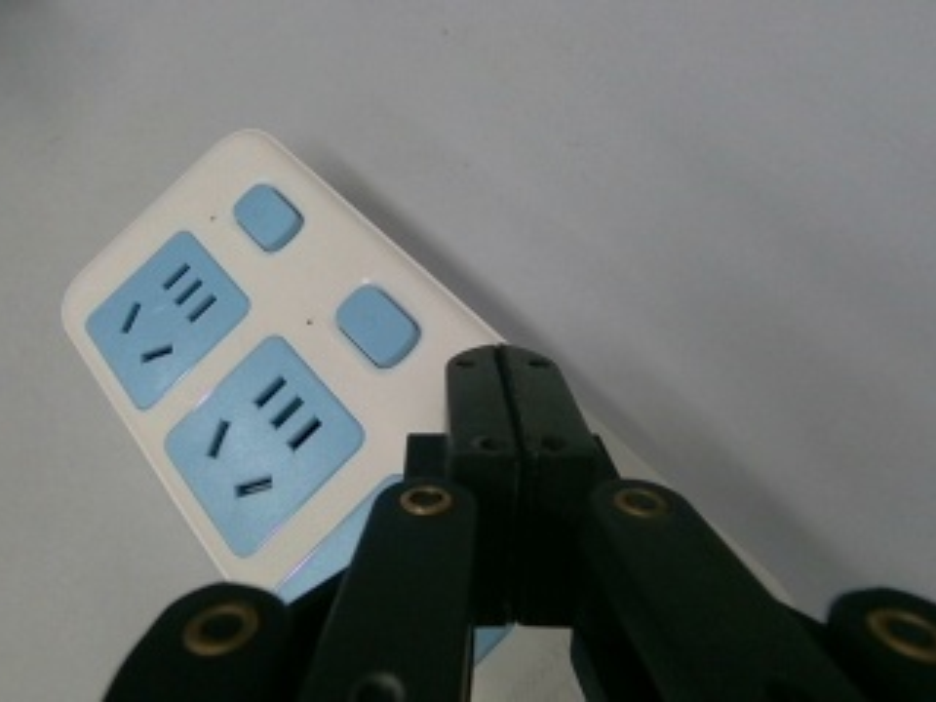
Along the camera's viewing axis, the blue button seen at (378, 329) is 13 cm out.
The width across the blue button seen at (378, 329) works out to 1 cm.
